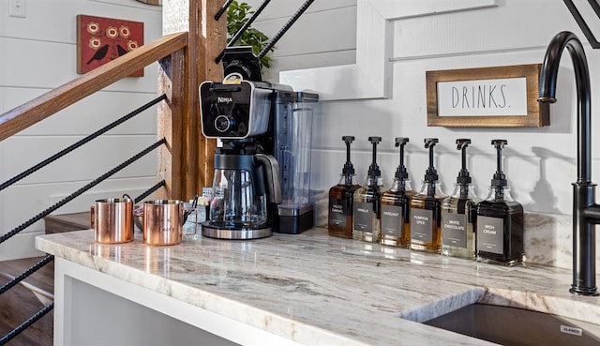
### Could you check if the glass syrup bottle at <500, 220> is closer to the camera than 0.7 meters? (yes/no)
No

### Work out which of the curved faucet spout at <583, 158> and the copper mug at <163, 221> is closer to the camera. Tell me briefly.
Closer: the curved faucet spout

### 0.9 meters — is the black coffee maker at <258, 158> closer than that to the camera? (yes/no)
No

